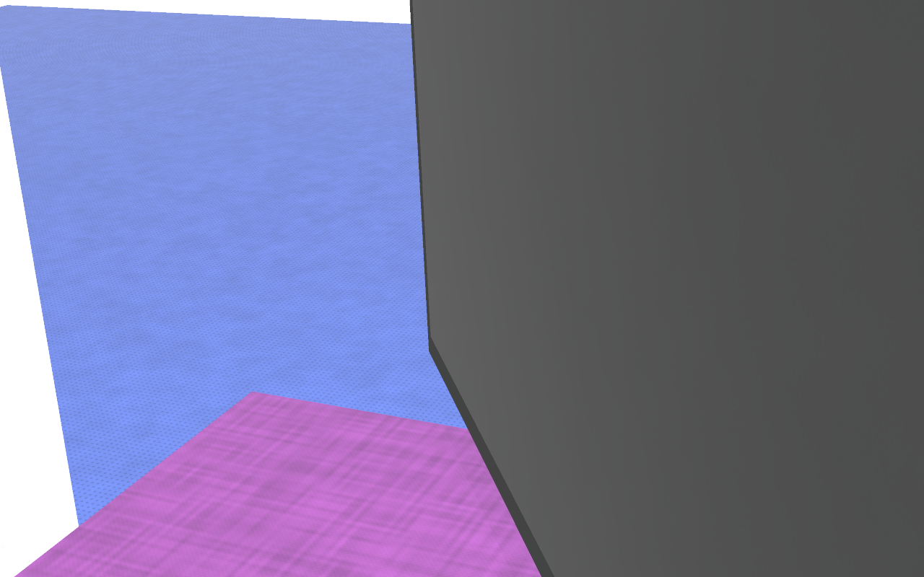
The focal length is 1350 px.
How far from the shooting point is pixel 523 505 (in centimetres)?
44.2

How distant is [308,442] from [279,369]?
170.5cm

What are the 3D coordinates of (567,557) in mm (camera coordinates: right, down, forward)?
(31, 78, 394)

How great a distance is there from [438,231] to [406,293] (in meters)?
2.134

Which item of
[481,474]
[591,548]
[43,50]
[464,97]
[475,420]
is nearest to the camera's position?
[591,548]

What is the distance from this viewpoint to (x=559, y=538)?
39.9cm

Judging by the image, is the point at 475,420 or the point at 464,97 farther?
the point at 475,420

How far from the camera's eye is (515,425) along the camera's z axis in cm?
44.0

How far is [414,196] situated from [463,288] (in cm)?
275.0

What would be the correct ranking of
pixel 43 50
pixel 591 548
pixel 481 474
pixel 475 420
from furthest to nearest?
pixel 43 50 → pixel 481 474 → pixel 475 420 → pixel 591 548

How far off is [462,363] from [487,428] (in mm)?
40

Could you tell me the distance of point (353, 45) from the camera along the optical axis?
4913 millimetres

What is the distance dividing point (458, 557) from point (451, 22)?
23.5 cm

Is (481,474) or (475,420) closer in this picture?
(475,420)

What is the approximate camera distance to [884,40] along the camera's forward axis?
0.185 m

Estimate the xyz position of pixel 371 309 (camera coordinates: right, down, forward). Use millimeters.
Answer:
(-174, 41, 2597)

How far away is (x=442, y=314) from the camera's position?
547mm

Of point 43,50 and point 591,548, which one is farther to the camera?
point 43,50

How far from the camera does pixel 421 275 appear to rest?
275.6 centimetres

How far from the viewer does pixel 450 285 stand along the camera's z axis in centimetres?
52.4

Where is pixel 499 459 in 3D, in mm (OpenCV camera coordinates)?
(13, 60, 472)

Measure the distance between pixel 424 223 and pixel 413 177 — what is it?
2834mm

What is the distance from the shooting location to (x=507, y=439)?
1.489 feet
